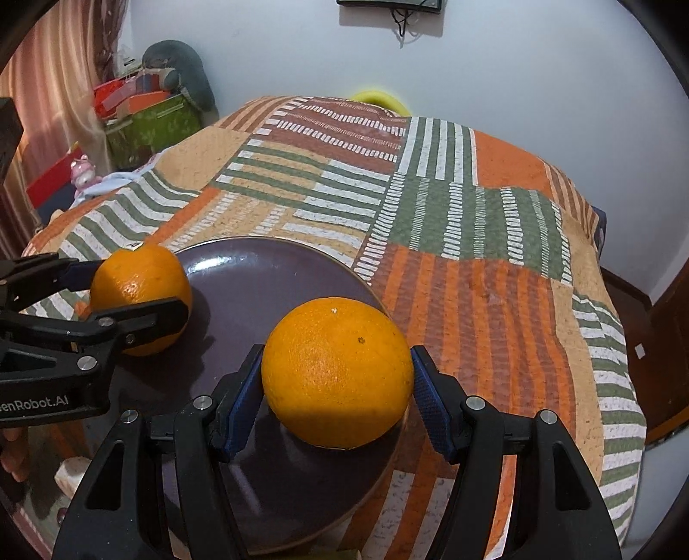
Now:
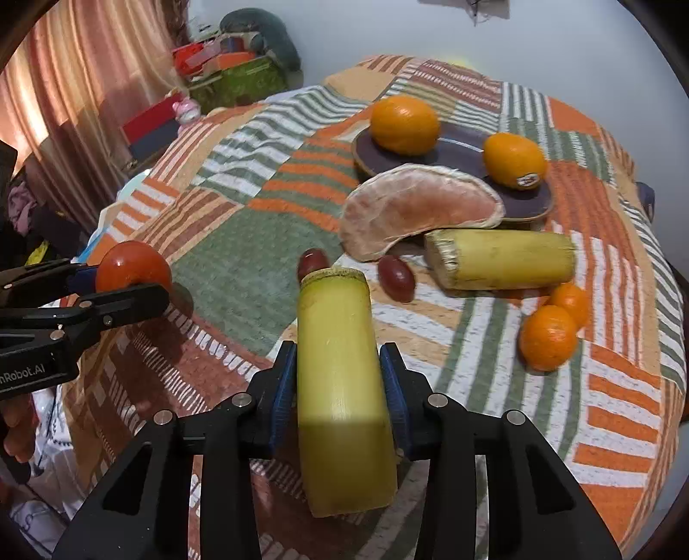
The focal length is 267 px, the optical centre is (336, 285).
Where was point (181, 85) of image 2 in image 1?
[99, 128]
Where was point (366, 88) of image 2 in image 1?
[204, 166]
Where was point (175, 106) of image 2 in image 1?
[72, 165]
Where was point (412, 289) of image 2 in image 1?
out of view
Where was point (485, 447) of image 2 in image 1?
on the gripper
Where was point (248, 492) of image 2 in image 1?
on the gripper
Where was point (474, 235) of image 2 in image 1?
out of view
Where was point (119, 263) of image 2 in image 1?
moved
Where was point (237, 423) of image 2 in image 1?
on the gripper
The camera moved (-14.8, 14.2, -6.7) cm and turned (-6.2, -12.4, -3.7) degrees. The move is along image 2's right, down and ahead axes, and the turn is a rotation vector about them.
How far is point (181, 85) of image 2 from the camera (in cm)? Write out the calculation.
Match in image 1: (99, 128)
Lens distortion: too large to triangulate
Depth: about 105.0 cm
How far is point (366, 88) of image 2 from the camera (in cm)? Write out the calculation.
Match in image 1: (204, 166)
Lens distortion: too large to triangulate
Depth: about 36.8 cm
